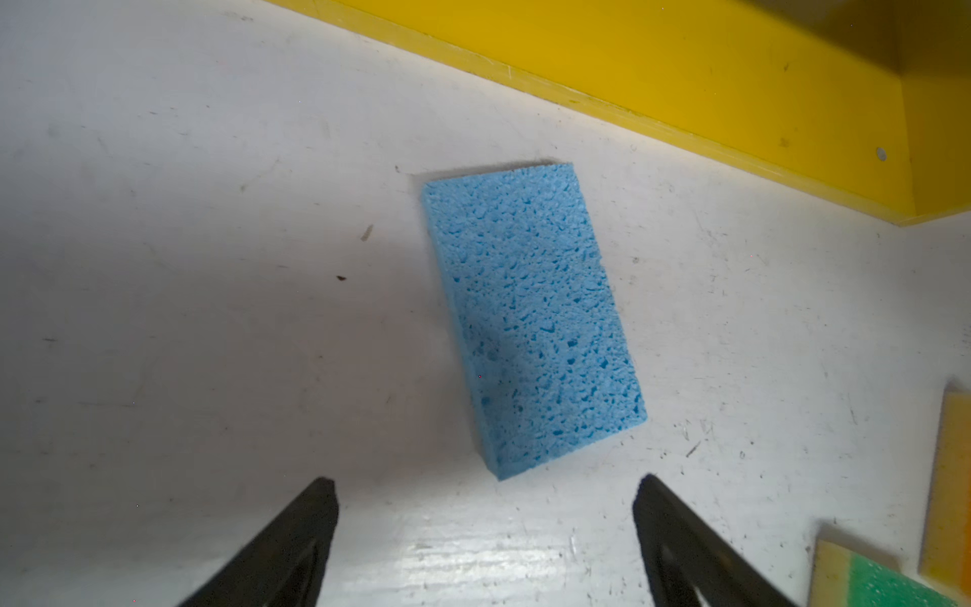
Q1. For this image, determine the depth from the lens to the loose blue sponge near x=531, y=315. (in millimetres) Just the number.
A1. 152

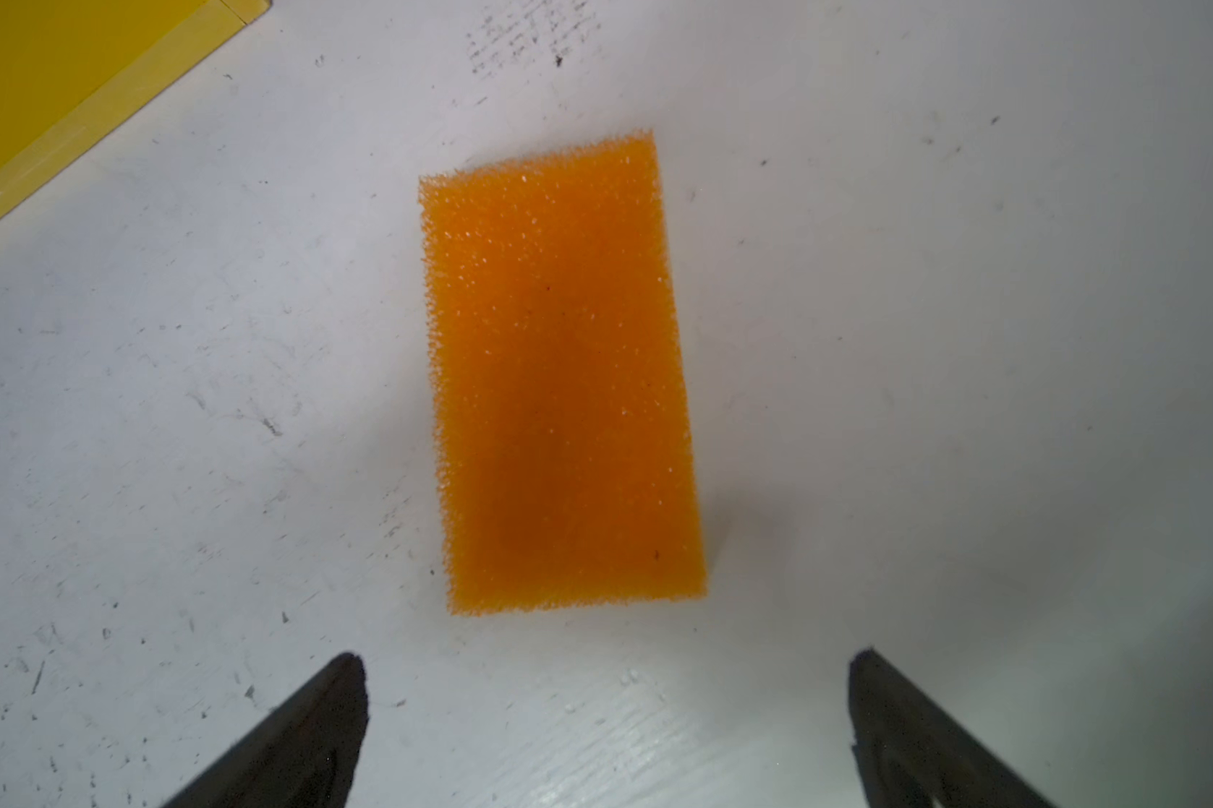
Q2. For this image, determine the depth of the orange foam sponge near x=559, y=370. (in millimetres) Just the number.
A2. 130

